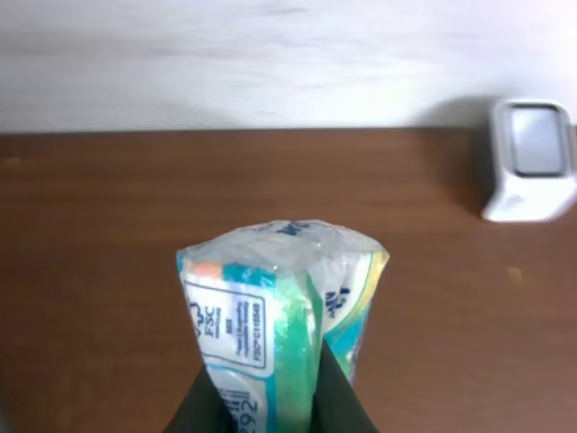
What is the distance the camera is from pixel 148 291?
44.4 cm

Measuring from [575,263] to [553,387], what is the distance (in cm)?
15.0

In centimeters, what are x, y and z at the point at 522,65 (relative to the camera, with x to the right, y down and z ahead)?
(26.2, -17.0, 48.5)

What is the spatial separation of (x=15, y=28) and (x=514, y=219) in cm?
57.0

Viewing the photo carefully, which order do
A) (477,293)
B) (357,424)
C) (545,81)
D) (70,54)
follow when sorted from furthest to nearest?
(545,81)
(477,293)
(70,54)
(357,424)

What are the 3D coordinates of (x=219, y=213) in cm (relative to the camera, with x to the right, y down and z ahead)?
(-7.9, -0.4, 49.2)

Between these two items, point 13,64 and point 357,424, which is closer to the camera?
point 357,424

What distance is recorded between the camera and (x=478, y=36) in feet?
1.46

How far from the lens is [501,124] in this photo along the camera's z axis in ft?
1.58

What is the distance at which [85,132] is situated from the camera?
526 mm

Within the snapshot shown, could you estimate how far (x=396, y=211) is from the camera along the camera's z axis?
51.4 centimetres

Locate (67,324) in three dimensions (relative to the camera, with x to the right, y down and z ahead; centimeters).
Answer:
(-22.1, 10.8, 42.1)

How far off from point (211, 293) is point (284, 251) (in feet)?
0.05

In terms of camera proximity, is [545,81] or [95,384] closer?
[95,384]

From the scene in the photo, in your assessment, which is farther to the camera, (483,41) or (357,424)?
(483,41)

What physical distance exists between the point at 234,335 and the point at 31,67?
489 millimetres

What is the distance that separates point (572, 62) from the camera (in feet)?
1.59

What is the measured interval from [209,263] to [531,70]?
1.792 ft

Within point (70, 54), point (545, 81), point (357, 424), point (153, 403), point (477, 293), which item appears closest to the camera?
point (357, 424)

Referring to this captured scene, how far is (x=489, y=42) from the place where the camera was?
454 mm

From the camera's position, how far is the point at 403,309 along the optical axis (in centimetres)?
46.0

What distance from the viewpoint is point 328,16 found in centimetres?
41.2

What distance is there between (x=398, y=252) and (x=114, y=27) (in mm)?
377
